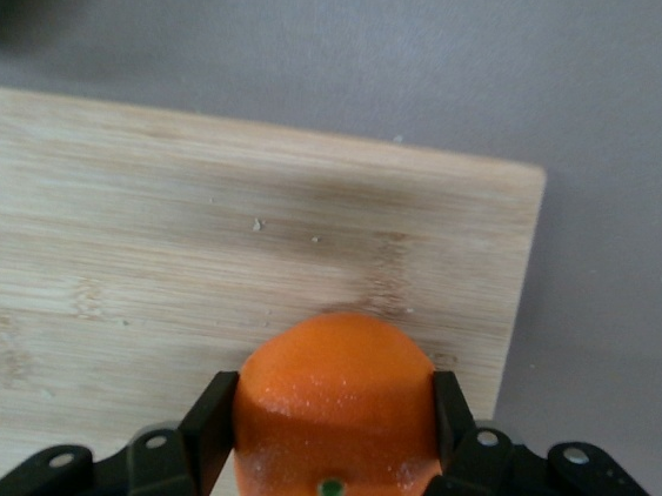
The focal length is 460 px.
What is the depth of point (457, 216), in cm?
18.3
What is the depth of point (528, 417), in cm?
21.5
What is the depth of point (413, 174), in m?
0.180
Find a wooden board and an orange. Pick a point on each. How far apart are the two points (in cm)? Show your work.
Wooden board: pixel (133, 281), depth ≈ 18.7 cm
Orange: pixel (334, 416), depth ≈ 13.0 cm
Difference across the image ≈ 9.2 cm
Depth difference = 18.7 - 13.0 = 5.7 cm
Distance = √(difference across the image² + depth difference²) = √(9.2² + 5.7²) = 10.8 cm
